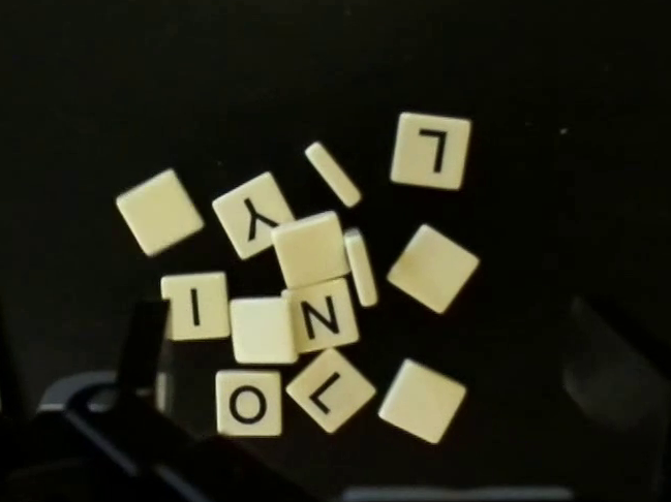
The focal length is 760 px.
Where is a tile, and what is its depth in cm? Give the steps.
Location: (422, 400)
Endpoints: (391, 386), (453, 417)
Size in the image = sqrt((453 - 391)^2 + (417 - 386)^2) = 69 px
Actual size: about 2.0 cm
Distance = focal length * actual size / size in the image = 760 * 2.0 / 69 = 22.0 cm
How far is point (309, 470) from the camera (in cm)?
22.4
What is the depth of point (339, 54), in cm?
20.7
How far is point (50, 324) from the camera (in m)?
0.23
